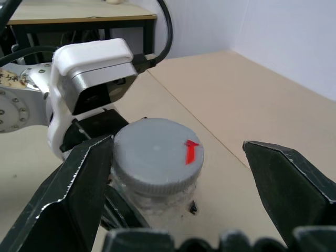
Q1. What's the camera's distance to the grey lid at x=156, y=153? [meters] A rough figure will do.
A1. 0.10

Q2. is the spot at pixel x=76, y=123 more distant from the lens than the spot at pixel x=116, y=196
True or false?
A2. true

Q3. Find out if the spot at pixel x=170, y=178 is farther than 0.2 metres from the camera
True or false?
A3. false

Q4. Distance of the spot at pixel x=79, y=153 from the lens? [meters] A rough figure will do.
A4. 0.07

